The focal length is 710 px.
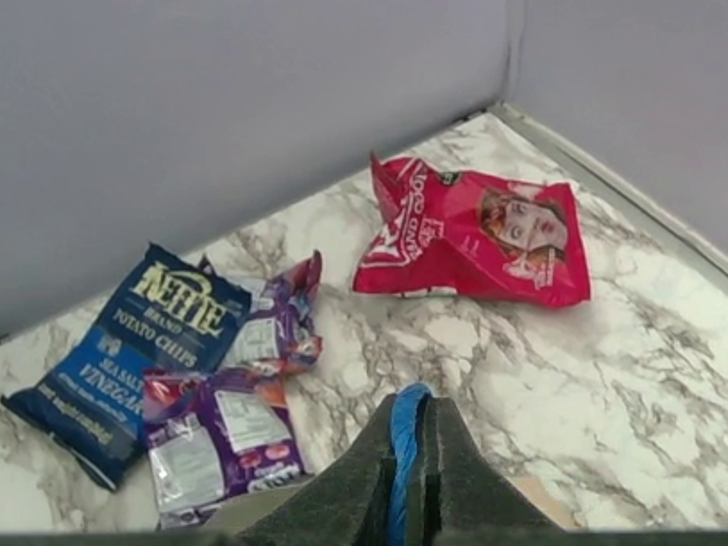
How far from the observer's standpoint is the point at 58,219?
2.429 ft

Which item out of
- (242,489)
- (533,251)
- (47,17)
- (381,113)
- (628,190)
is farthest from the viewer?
(381,113)

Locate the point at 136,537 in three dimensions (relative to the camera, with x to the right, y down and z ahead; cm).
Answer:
(-1.1, 1.3, 3.5)

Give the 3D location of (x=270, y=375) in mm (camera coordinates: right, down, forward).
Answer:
(-82, 91, 637)

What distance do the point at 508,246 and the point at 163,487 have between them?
387mm

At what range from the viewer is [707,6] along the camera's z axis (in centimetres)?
60.4

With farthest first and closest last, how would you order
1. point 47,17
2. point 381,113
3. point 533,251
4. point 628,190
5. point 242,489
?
point 381,113 → point 628,190 → point 533,251 → point 47,17 → point 242,489

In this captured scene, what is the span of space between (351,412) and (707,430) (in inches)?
12.37

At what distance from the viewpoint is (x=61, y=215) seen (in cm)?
74.0

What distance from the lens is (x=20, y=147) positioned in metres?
0.680

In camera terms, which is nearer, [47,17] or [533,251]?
[47,17]

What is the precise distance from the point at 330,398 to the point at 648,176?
42.7 centimetres

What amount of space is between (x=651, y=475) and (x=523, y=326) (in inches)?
7.36

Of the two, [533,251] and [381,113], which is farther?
[381,113]

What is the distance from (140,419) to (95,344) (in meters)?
0.113

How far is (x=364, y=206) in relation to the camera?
0.818 m

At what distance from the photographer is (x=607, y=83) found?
29.85 inches

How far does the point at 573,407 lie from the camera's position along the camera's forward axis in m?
0.607

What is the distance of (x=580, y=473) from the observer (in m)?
0.564

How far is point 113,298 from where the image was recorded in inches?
28.07

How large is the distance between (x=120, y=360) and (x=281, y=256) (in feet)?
0.645

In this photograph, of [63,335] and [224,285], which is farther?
[63,335]

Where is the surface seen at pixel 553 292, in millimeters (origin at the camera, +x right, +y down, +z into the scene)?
(183, 19, 665)
